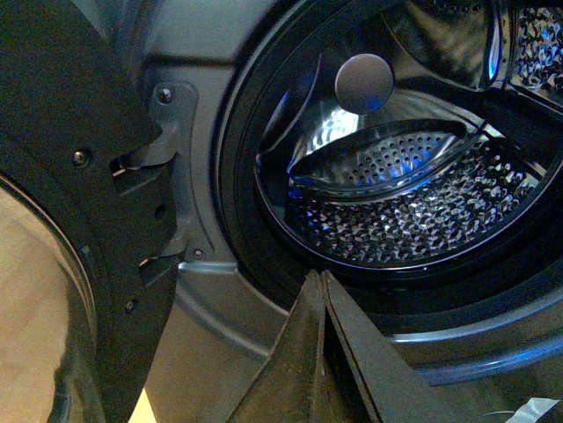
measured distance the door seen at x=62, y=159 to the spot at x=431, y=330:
38.5 cm.
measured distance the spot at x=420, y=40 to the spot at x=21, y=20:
64.4 cm.
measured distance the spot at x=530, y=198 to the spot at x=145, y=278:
41.4 cm.
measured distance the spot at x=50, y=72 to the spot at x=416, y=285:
41.7 cm.
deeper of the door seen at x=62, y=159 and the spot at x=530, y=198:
The spot at x=530, y=198.
